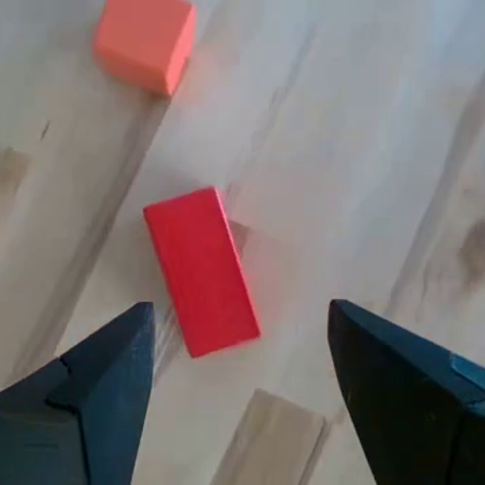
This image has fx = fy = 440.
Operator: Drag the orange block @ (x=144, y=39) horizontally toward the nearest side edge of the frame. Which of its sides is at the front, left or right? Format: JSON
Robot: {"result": "left"}
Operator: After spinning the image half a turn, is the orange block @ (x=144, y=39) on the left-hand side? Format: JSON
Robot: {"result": "no"}
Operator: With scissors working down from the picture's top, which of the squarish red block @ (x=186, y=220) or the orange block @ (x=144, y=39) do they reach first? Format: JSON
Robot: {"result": "the orange block"}
